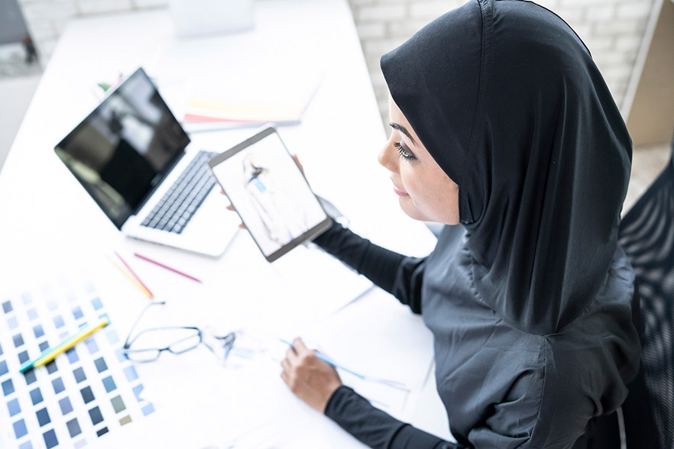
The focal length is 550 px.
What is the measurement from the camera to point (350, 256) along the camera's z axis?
104 cm

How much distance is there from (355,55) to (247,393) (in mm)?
1009

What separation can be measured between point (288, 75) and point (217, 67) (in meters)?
0.21

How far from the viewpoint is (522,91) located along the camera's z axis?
1.98 ft

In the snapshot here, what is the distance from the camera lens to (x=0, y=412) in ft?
2.76

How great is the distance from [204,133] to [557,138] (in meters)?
0.94

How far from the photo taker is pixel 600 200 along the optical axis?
689 millimetres

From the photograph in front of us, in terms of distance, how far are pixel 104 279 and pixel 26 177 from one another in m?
0.39

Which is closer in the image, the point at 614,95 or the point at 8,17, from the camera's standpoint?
the point at 8,17

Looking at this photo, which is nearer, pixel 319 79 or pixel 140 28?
pixel 319 79

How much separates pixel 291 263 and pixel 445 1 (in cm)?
133

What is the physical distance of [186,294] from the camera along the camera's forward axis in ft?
3.34

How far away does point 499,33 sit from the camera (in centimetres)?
62

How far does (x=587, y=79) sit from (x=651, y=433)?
22.0 inches

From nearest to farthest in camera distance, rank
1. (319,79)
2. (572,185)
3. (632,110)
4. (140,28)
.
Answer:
(572,185) < (319,79) < (140,28) < (632,110)

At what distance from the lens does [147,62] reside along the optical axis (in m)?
1.55

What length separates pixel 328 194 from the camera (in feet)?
3.90

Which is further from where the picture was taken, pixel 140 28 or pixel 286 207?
pixel 140 28

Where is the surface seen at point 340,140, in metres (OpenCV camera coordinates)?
(0.01, -0.20, 1.30)

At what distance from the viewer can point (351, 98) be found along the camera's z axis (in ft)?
4.61

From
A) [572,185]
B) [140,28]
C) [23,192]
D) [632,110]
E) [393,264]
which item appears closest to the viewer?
[572,185]

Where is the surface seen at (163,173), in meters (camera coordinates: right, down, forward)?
(-0.38, -0.11, 1.21)

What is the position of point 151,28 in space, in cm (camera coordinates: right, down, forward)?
(-57, -60, 169)
